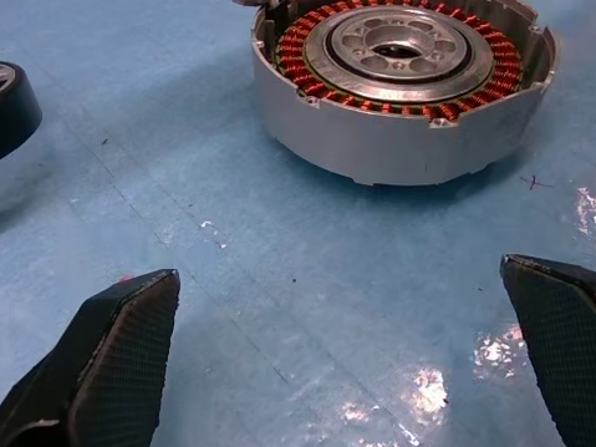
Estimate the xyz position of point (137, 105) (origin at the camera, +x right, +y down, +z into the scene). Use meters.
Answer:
(-0.062, -0.046, 0.187)

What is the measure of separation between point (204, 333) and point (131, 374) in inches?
1.89

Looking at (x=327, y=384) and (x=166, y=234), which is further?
(x=166, y=234)

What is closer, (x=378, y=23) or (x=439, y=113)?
(x=439, y=113)

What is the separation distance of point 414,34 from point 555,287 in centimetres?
11.4

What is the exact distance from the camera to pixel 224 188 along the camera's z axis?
0.521 ft

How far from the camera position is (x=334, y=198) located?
0.156 meters

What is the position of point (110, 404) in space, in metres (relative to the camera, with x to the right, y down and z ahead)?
(-0.027, 0.026, 0.070)

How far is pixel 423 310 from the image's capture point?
13.1 centimetres

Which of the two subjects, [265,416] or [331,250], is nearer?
[265,416]

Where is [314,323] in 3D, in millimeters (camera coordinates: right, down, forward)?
(4, 26, 128)

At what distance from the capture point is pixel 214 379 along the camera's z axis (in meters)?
0.118

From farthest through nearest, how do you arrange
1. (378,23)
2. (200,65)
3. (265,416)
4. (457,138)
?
(200,65) → (378,23) → (457,138) → (265,416)

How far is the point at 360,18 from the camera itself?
0.566ft

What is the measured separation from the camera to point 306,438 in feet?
0.361

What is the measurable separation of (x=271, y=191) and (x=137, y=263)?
0.155 ft

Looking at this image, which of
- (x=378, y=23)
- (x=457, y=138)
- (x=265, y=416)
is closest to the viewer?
(x=265, y=416)

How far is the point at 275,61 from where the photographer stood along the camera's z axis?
6.83 inches

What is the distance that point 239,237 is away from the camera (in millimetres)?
146

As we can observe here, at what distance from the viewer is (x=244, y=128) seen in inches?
7.05

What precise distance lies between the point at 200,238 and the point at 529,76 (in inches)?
4.79

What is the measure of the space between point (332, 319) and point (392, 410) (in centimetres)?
2.7

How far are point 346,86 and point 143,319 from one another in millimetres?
95
